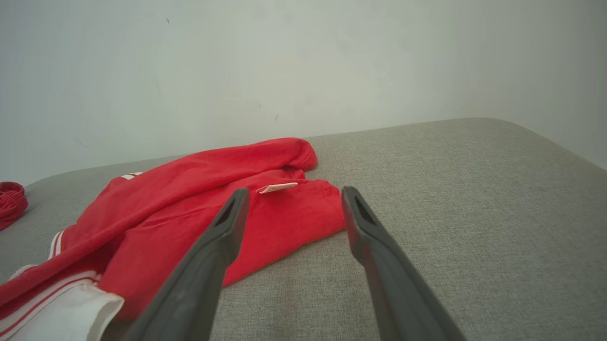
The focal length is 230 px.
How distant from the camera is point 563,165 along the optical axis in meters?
0.254

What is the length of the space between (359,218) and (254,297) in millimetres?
133

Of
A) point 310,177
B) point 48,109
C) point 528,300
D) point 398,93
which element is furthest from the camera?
point 48,109

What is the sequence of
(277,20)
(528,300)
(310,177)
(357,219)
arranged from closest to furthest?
1. (357,219)
2. (528,300)
3. (310,177)
4. (277,20)

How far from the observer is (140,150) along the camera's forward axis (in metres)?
0.625

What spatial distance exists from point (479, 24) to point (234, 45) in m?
0.496

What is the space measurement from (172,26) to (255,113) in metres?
0.244

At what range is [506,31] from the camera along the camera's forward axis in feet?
1.455

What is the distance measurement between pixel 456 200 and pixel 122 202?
0.316 meters

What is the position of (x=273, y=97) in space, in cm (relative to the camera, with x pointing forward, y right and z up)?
(53.9, -6.9, 16.8)

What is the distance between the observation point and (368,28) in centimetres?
46.0

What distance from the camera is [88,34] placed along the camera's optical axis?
48.6 centimetres

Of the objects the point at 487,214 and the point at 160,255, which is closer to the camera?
the point at 160,255

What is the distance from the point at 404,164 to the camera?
0.292m

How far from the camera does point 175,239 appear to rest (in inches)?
7.38

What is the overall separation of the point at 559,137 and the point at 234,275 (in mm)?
793

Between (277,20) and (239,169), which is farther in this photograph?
(277,20)

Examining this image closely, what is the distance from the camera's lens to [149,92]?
543 millimetres

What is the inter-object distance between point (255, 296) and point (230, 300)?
0.80 inches

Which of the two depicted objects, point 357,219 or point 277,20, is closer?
point 357,219

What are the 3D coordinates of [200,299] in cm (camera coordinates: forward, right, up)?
(6.4, -2.8, -3.6)

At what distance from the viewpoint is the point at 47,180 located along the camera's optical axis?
1.568 ft

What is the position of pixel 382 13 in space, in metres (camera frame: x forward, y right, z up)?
(0.446, 0.155, 0.305)
